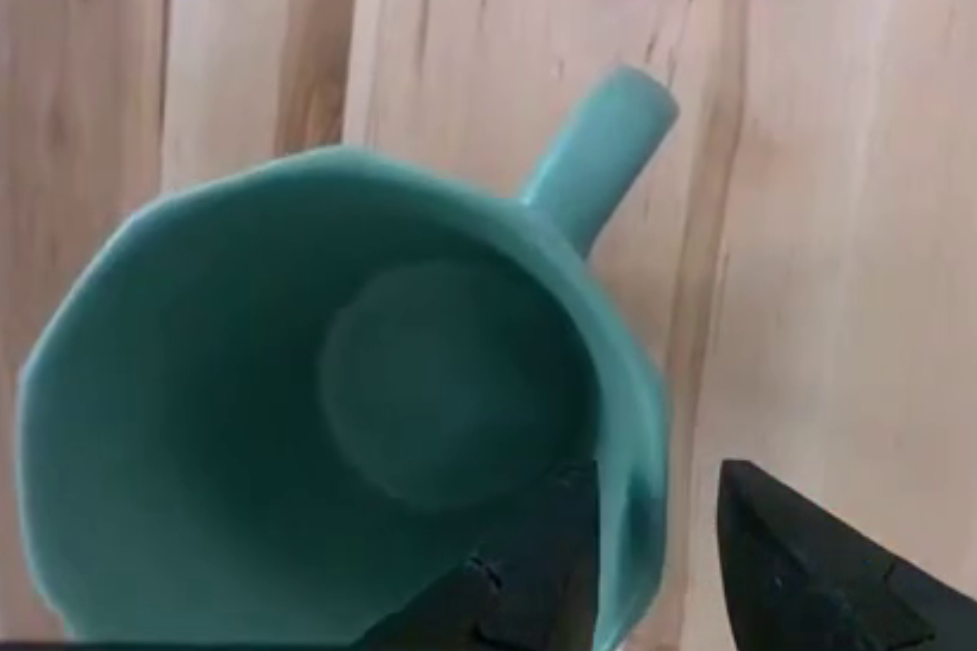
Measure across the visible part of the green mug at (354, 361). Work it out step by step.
Physical size: about 8.2 cm
Edge pixels: (31, 353), (653, 369)
Size in pixels = sqrt((653 - 31)^2 + (369 - 353)^2) = 622 px
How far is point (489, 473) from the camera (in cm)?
19.3
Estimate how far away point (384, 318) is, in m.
0.19
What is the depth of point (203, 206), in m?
0.10
